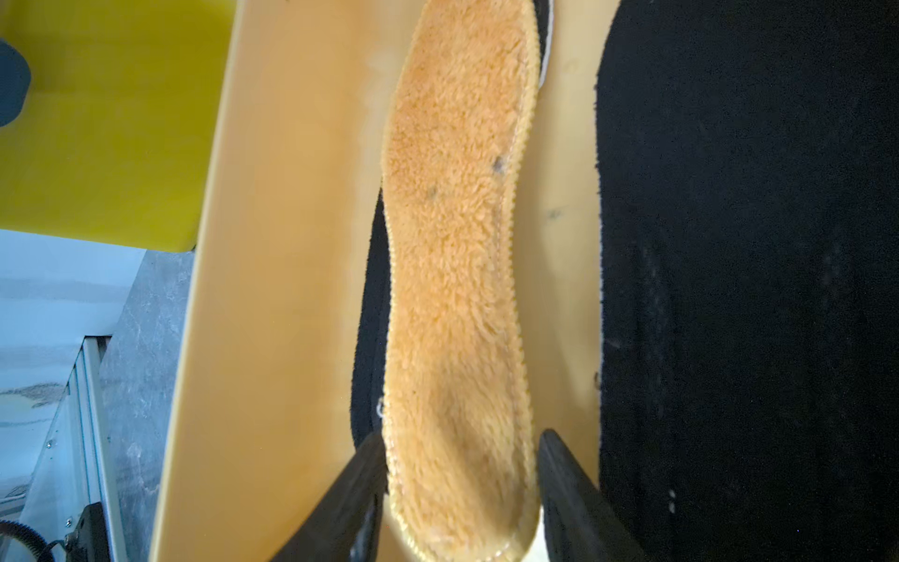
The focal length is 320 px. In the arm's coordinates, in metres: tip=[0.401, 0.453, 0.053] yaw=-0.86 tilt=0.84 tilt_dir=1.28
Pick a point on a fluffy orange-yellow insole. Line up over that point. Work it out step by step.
Fluffy orange-yellow insole: at (457, 401)
Spot straight below the gripper: (465, 449)
Gap right in the picture ≈ -0.003 m
Gap up in the picture ≈ 0.013 m
Picture right, in the arm's axes = (cos(yaw), sin(yaw)) = (cos(-0.86), sin(-0.86)) = (0.652, -0.758)
Picture up, in the arm's axes = (-sin(yaw), cos(yaw)) = (0.758, 0.652)
Move = gap right × picture right + gap up × picture up = -0.003 × (0.652, -0.758) + 0.013 × (0.758, 0.652) = (0.008, 0.011) m
Goal = tip + move = (0.401, 0.453) + (0.008, 0.011) = (0.409, 0.464) m
Distance to move = √(0.008² + 0.011²) = 0.014 m
Already lined up (within 0.02 m)? 0.014 < 0.02, so yes
